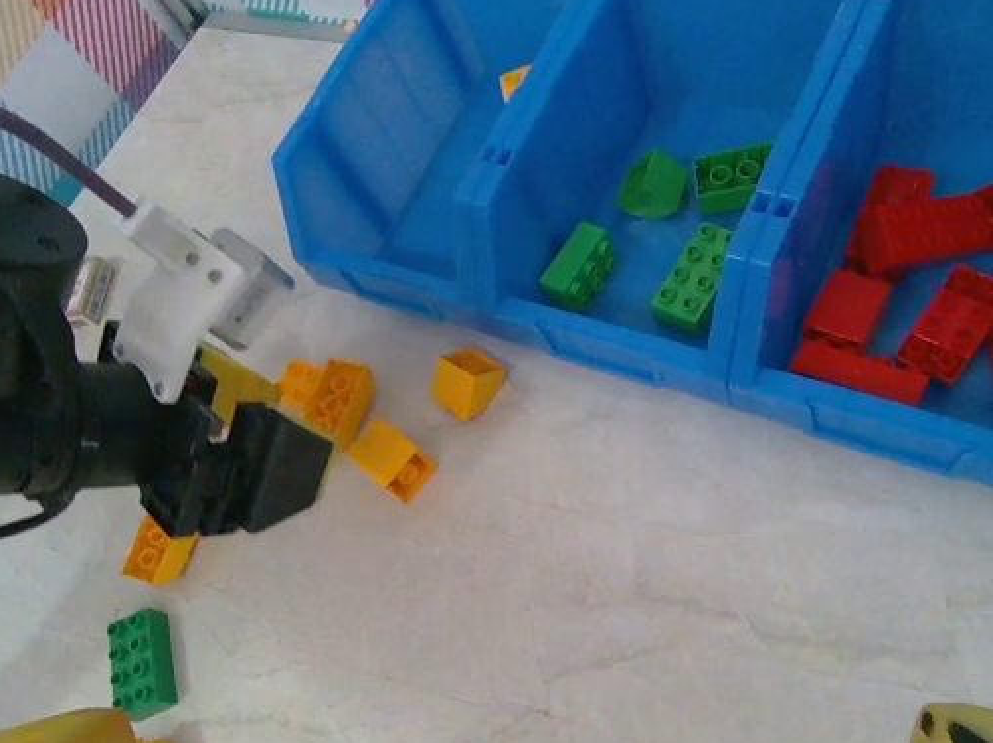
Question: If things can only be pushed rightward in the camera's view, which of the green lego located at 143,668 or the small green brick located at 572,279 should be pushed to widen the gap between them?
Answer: The small green brick

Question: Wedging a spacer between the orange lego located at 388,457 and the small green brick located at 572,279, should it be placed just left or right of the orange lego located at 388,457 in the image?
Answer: Right

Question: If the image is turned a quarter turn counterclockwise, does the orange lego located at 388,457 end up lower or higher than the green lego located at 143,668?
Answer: Higher

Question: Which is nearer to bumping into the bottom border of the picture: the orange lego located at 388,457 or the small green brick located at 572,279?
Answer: The orange lego

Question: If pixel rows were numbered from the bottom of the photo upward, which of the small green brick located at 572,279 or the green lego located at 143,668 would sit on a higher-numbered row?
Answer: The small green brick

